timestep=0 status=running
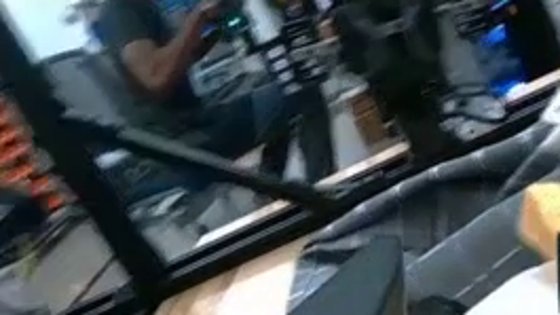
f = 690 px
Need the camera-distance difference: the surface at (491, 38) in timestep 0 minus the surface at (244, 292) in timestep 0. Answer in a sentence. Along the optical axis, the surface at (491, 38) in timestep 0 is offset behind the surface at (244, 292) in timestep 0 by 2.264m.
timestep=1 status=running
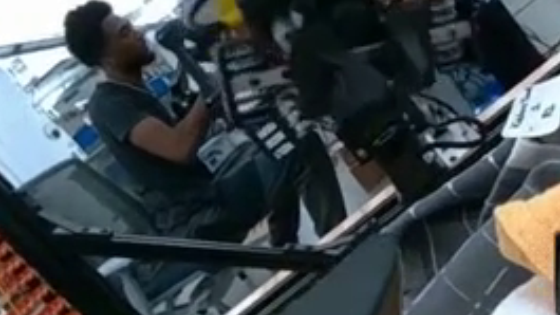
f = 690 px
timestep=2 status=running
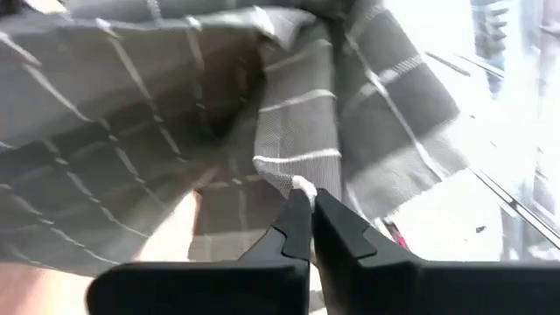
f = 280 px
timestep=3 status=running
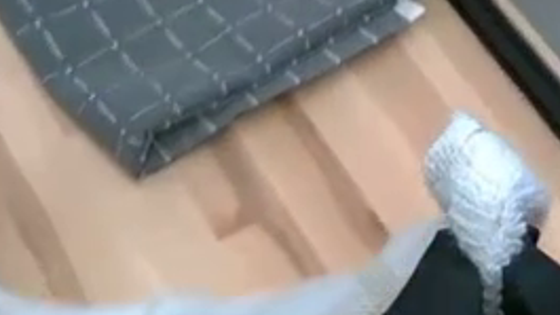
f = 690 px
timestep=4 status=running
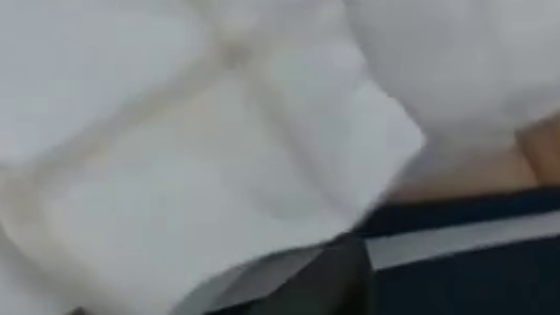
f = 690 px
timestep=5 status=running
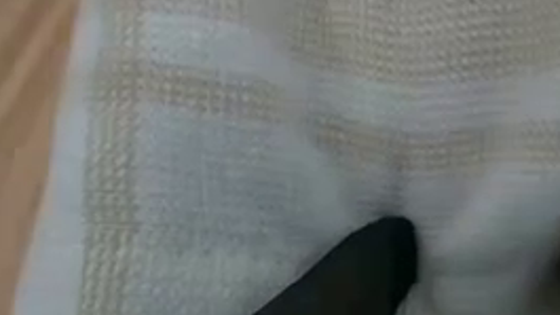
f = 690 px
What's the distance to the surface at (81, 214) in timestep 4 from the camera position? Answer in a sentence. The surface at (81, 214) in timestep 4 is at a depth of 0.194m.
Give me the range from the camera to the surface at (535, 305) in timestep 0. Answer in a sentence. Relative to the camera, the surface at (535, 305) in timestep 0 sits at a depth of 0.277m.
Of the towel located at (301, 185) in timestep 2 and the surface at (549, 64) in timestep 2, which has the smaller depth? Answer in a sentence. Between the towel located at (301, 185) in timestep 2 and the surface at (549, 64) in timestep 2, the one closer to the camera is the towel located at (301, 185) in timestep 2.
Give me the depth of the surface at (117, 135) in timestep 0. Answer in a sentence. Looking through the camera, the surface at (117, 135) in timestep 0 is about 0.813m away.
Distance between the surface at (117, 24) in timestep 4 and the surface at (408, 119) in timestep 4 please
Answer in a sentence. The vector from the surface at (117, 24) in timestep 4 to the surface at (408, 119) in timestep 4 has a length of 0.083m.
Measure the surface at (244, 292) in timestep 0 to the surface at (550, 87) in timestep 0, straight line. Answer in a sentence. Measured point to point, the surface at (244, 292) in timestep 0 and the surface at (550, 87) in timestep 0 are 0.423m apart.
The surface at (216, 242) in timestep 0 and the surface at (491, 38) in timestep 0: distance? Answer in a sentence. The surface at (216, 242) in timestep 0 and the surface at (491, 38) in timestep 0 sit about 2.465m from each other.
